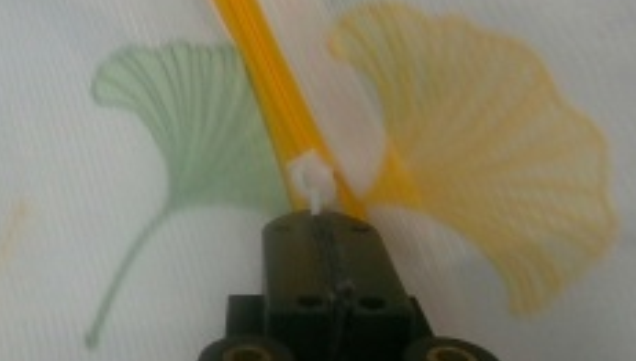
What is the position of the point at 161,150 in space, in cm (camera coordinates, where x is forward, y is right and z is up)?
(12.3, -3.3, 0.6)

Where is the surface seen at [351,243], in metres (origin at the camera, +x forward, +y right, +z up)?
(0.093, 0.005, -0.010)

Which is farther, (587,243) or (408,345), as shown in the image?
(587,243)

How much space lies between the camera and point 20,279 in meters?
0.126

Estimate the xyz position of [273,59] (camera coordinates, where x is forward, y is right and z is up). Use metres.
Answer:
(0.116, -0.009, 0.023)

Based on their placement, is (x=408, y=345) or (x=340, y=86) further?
(x=340, y=86)

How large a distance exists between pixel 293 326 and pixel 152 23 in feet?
0.285

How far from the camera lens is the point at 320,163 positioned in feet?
0.368

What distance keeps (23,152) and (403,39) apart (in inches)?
3.40

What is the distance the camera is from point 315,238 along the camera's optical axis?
0.310ft

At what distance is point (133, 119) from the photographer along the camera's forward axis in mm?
131

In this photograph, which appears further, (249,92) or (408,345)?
(249,92)

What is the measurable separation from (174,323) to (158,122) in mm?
43

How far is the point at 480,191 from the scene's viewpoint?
11.1cm

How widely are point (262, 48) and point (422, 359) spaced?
69 mm

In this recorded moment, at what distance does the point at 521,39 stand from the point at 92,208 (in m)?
0.095

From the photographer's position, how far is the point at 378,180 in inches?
4.56

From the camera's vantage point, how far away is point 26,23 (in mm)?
136

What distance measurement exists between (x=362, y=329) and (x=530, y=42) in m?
0.072

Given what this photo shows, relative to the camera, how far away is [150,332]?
4.08 inches

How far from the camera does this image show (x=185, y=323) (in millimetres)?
104
